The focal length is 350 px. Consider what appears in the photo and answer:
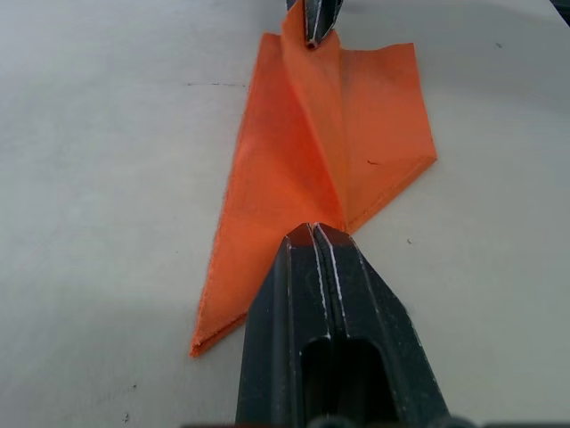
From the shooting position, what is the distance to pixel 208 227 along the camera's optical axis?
0.336 ft

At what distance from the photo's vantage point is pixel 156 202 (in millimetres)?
106

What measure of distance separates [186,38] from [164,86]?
3.6 centimetres

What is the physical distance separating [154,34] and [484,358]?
17.6 cm

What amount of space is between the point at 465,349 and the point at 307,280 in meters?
0.049

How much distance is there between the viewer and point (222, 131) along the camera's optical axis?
0.125m

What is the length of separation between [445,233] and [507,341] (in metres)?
0.033

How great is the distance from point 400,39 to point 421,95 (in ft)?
0.140

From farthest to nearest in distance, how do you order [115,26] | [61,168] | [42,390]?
[115,26]
[61,168]
[42,390]

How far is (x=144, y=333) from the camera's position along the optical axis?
8.5 centimetres

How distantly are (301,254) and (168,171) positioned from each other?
58 mm

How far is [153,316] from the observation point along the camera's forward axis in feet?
0.286

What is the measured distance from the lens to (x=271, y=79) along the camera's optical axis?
13.9 centimetres

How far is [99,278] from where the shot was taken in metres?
0.091

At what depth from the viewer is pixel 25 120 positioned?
4.84 inches

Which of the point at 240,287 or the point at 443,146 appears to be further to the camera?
the point at 443,146

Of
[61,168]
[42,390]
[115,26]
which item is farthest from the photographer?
[115,26]

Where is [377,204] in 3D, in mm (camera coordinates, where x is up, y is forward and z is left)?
(2, 110, -29)

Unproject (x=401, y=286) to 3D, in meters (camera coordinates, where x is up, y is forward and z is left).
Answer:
(-0.021, 0.096, -0.032)

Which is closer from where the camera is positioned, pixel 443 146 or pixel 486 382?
pixel 486 382

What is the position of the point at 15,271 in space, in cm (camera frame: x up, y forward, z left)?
(-1.6, 9.1, 7.0)

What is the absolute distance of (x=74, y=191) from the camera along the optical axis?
107 millimetres

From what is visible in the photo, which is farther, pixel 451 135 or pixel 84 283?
pixel 451 135
